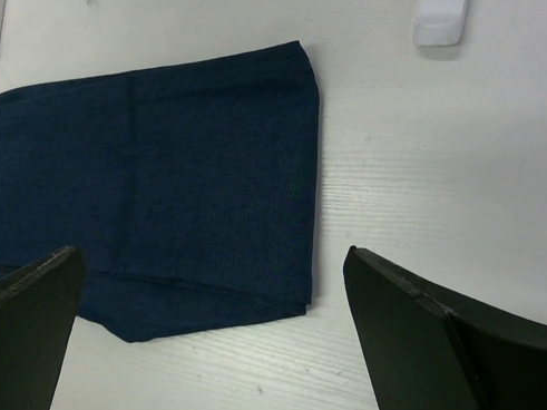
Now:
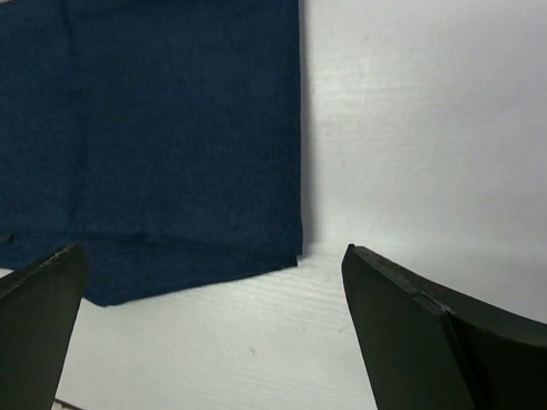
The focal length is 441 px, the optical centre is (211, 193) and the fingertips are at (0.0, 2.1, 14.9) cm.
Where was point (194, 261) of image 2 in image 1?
[217, 305]
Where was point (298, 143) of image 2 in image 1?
[312, 213]
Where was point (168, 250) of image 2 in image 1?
[196, 294]
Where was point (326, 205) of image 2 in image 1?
[332, 266]
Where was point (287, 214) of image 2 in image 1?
[301, 269]
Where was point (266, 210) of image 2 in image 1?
[284, 264]
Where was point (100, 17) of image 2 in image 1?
[160, 101]
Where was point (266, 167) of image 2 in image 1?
[287, 230]
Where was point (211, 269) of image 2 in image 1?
[231, 313]
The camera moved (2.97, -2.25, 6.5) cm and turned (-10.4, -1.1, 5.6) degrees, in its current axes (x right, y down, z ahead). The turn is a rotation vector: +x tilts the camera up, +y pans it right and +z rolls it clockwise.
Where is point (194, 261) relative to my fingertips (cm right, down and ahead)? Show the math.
Same point in image 1: (217, 305)
Lens distortion: small
Without the rotation = (217, 305) rotated by (10.4, 1.1, -5.6) degrees = (232, 221)
Disparity in y = 221 - 261 = -40 px
Pixels from centre = 221 - 193 = 28 px
Depth = (focal length * move down - pixels from centre * move ahead) / disparity = (441 * (-2.25) - 28 * 6.5) / (-40) = (-992.25 - 182) / (-40) = -1174.25 / (-40) = 29.4 cm
Right of the camera = (x - centre x) * depth / focal length = (194 - 211) * 29.4 / 441 = -1.1 cm
Down from the camera = (y - centre y) * depth / focal length = (261 - 193) * 29.4 / 441 = 4.5 cm
From the fingertips = (right, down, depth) - fingertips = (-1.1, 4.5, 29.4) - (0.0, 2.1, 14.9) = (-1.1, 2.4, 14.5) cm
Between the fingers? no
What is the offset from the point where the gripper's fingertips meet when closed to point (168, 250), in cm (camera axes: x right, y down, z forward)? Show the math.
Same point in image 1: (196, 294)
Lens distortion: small
Without the rotation = (196, 294) rotated by (10.4, 1.1, -5.6) degrees = (211, 213)
Disparity in x = 211 - 168 = 43 px
Pixels from centre = 211 - 211 = 0 px
Depth = (focal length * move right - pixels from centre * move ahead) / disparity = (441 * 2.97 - 0 * 6.5) / 43 = (1309.77 - 0) / 43 = 1309.77 / 43 = 30.5 cm
Right of the camera = (x - centre x) * depth / focal length = (168 - 211) * 30.5 / 441 = -3.0 cm
Down from the camera = (y - centre y) * depth / focal length = (250 - 193) * 30.5 / 441 = 3.9 cm
From the fingertips = (right, down, depth) - fingertips = (-3.0, 3.9, 30.5) - (0.0, 2.1, 14.9) = (-3.0, 1.8, 15.6) cm
Between the fingers? no
